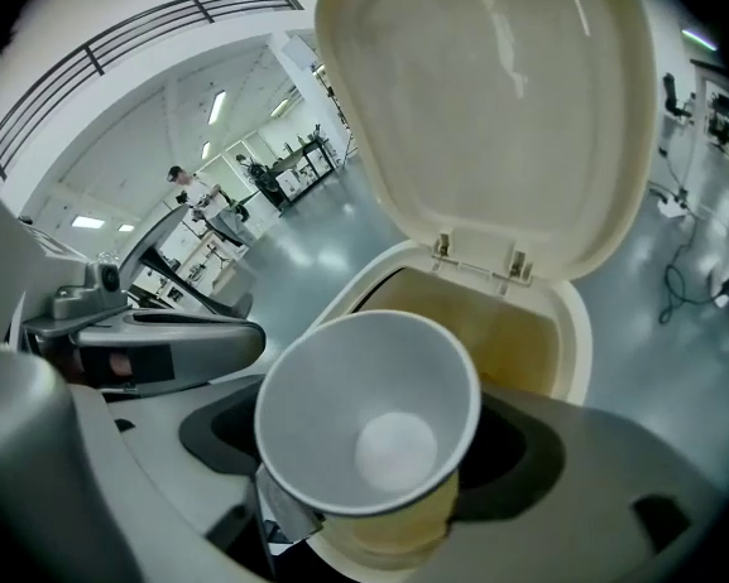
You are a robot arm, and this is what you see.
- If I'm looking through this camera, how far away is the spot at (x=306, y=223)? Give it in meters. Leave out the unit.
= 1.62
- Using depth, how far is the spot at (x=293, y=255) from the spot at (x=533, y=258)? Give it in meters. Leave out the unit.
= 1.40
- Identify the one closer to the camera: the spot at (x=349, y=188) or the spot at (x=293, y=255).
= spot at (x=293, y=255)
- Work out how far the spot at (x=286, y=221) is from the camera's viewpoint. Give it in meters. Leave out the unit.
= 2.00
- depth of the spot at (x=533, y=258)
Give it in meters. Leave out the unit.
= 0.11
- Between the spot at (x=334, y=124) and the spot at (x=348, y=197), which is further from where the shot was taken?
= spot at (x=334, y=124)
- In three-dimensional space, how far apart are the spot at (x=348, y=197) and the spot at (x=286, y=221)? Give it in meters. Leave out the unit.
= 0.88
- how far apart the spot at (x=306, y=223) and the spot at (x=349, y=188)
Give it in meters. Leave out the unit.
= 0.53
